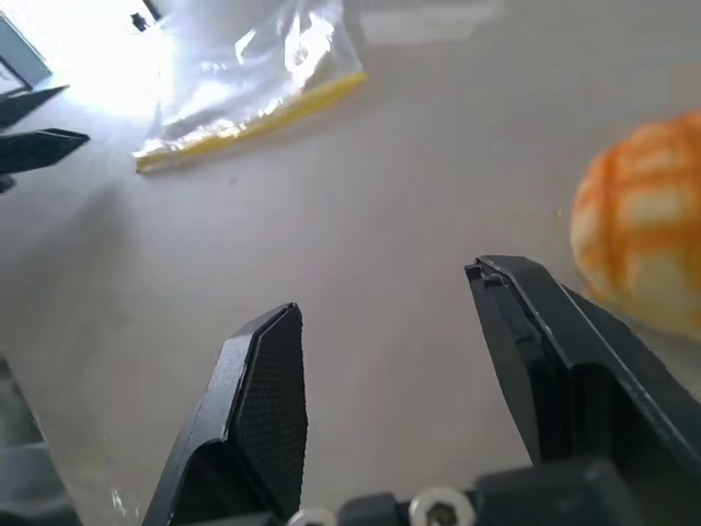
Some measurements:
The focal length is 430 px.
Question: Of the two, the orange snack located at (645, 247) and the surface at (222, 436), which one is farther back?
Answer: orange snack located at (645, 247)

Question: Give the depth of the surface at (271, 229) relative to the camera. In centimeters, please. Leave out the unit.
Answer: 22.8

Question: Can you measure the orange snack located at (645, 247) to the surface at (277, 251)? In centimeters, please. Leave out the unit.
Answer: 15.1

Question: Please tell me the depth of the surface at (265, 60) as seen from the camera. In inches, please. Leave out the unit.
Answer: 14.9

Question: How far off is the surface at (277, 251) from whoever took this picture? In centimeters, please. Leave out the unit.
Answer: 21.4

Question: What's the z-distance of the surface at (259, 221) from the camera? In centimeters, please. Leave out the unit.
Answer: 23.7

